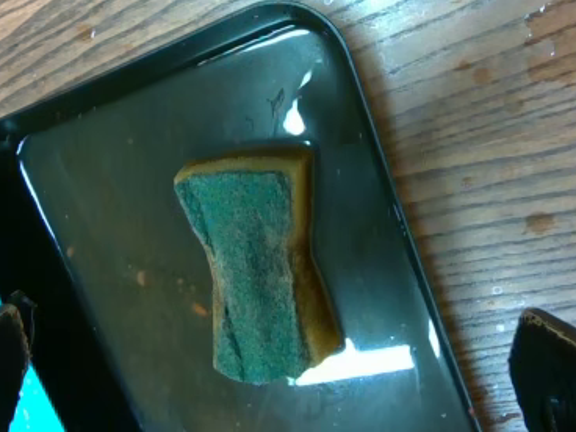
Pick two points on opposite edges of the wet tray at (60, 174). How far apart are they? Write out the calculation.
Real size ~ 18.0 cm
Opposite edges: (36, 330), (397, 206)
Size in pixels = sqrt((397 - 36)**2 + (330 - 206)**2) = 382 px
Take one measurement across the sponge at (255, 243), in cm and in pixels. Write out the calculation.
Real size ~ 9.5 cm
Opposite edges: (240, 156), (280, 376)
Size in pixels = sqrt((280 - 240)**2 + (376 - 156)**2) = 224 px
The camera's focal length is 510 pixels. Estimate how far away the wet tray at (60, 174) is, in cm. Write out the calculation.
Depth = focal length * real size / size in pixels = 510 * 18.0 / 382 = 24.0 cm
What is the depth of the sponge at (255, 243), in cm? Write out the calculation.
Depth = focal length * real size / size in pixels = 510 * 9.5 / 224 = 21.6 cm
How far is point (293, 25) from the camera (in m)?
0.202
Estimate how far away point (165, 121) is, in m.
0.230
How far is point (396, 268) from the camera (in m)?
0.220
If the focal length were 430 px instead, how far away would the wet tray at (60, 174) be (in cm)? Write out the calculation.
Depth = focal length * real size / size in pixels = 430 * 18.0 / 382 = 20.3 cm
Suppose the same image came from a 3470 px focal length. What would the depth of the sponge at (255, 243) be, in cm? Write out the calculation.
Depth = focal length * real size / size in pixels = 3470 * 9.5 / 224 = 147.2 cm
